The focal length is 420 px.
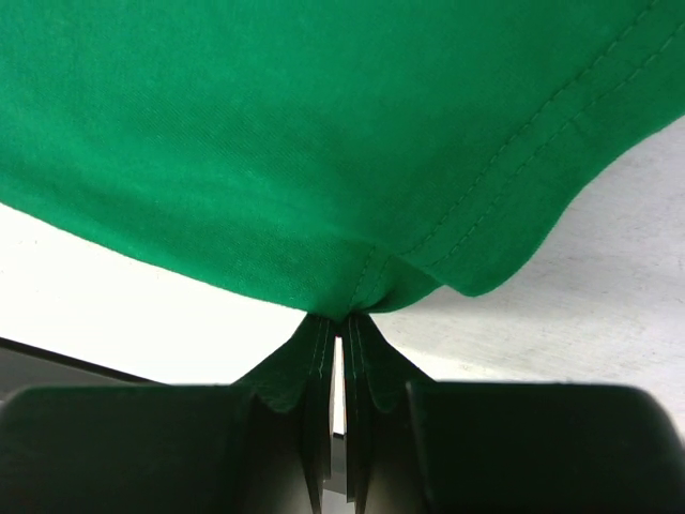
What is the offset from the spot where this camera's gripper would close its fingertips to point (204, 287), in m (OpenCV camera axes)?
(-0.050, -0.006, 0.016)

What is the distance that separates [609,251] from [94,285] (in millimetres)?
195

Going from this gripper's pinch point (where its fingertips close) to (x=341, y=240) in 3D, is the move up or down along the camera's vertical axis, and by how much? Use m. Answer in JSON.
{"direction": "up", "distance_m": 0.023}

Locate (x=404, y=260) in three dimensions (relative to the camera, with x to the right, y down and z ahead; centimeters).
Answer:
(1.8, 0.2, 12.2)

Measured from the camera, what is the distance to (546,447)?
0.030 meters

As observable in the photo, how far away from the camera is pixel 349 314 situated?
13.2cm

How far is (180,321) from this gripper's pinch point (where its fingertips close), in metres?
0.083

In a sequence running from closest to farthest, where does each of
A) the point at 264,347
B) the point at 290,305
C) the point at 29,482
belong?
the point at 29,482
the point at 290,305
the point at 264,347

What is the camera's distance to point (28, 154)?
0.399ft

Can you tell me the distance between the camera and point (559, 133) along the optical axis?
0.293ft

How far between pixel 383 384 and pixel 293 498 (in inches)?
0.99

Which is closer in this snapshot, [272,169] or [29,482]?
[29,482]

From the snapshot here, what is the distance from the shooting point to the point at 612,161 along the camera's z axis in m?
0.091

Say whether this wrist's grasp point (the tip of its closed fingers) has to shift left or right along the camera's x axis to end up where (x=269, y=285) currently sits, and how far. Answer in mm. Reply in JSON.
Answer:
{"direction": "left", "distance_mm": 21}

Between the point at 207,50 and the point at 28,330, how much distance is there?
0.231 meters

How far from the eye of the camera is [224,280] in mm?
143

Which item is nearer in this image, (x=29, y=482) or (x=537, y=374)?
(x=29, y=482)

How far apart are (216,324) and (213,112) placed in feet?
0.364

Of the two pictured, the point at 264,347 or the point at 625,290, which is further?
the point at 264,347

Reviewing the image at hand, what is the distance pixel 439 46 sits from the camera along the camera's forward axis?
0.266 feet

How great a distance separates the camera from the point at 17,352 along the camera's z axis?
0.278m

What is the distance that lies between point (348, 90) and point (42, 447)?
82 mm

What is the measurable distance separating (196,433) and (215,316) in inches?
6.16

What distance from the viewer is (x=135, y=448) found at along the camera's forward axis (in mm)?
30

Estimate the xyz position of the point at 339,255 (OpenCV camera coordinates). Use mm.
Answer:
(0, 0, 126)

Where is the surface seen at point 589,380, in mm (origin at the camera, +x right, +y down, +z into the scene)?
(94, 47, 157)

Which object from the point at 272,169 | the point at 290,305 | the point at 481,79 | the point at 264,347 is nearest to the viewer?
the point at 481,79
